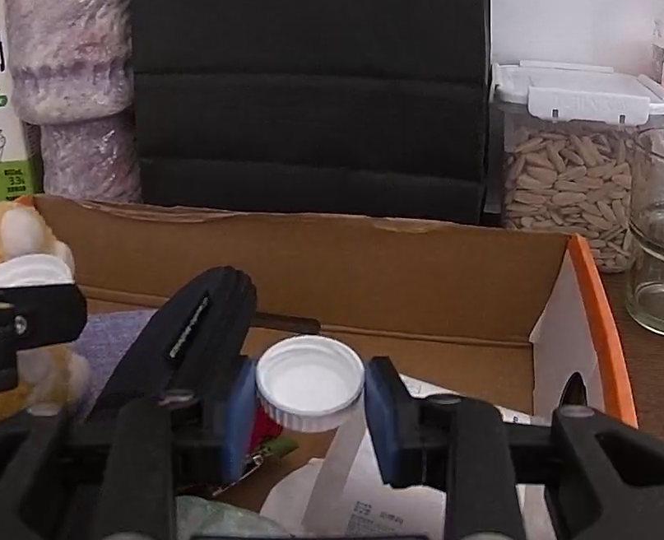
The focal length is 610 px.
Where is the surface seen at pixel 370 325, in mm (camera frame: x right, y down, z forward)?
(22, 31, 342)

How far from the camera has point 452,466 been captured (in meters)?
0.08

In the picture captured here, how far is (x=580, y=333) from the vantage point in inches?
9.43

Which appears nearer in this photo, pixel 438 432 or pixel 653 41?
pixel 438 432

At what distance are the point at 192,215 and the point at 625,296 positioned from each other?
0.896 ft

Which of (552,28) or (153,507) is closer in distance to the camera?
(153,507)

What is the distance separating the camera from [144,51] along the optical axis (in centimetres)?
40.9

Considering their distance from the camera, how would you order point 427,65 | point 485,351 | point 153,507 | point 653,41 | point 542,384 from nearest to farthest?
point 153,507
point 542,384
point 485,351
point 427,65
point 653,41

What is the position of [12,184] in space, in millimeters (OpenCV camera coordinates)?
(-305, -78, 525)

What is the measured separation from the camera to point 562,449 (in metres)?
0.09

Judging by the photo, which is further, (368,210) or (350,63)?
(368,210)

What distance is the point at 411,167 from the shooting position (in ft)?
1.28

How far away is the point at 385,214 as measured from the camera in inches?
16.10

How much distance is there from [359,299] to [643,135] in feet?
0.66

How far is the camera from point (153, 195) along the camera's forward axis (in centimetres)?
45.6

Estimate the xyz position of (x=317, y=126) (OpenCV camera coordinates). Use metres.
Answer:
(-0.010, -0.095, 0.400)

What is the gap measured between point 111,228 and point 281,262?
0.11 metres

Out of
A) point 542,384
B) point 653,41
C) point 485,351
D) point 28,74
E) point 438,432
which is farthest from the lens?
point 28,74

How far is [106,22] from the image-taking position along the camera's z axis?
1.379ft

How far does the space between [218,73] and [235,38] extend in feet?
0.10

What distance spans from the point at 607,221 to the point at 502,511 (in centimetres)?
35.3

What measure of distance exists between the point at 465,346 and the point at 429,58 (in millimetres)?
172

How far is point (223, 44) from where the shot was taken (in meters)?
0.39
